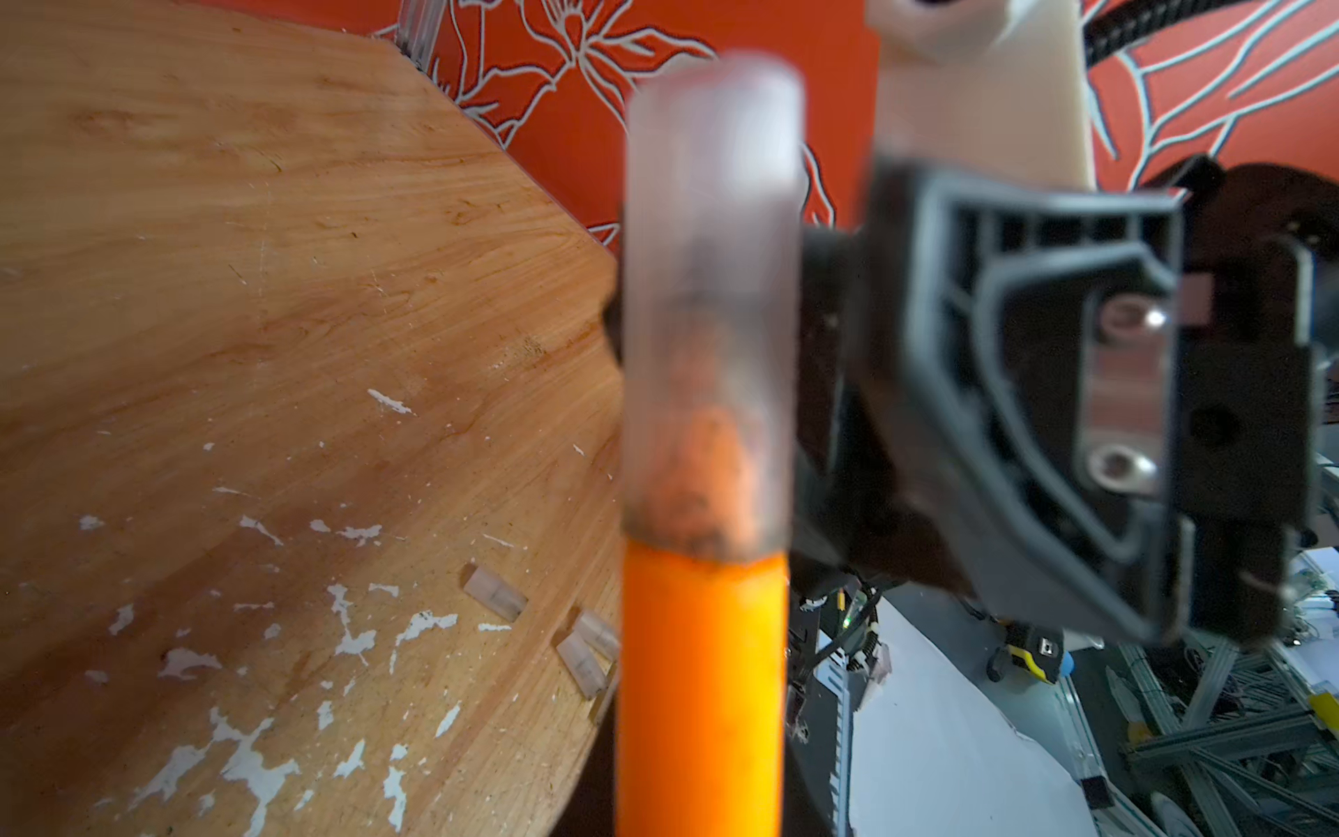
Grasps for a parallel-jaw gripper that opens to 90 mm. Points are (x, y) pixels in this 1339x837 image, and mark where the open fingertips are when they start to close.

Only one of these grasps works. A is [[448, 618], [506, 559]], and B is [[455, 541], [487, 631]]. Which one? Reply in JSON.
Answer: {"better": "A", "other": "slips"}

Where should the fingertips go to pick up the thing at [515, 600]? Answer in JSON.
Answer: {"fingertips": [[476, 626], [507, 571]]}

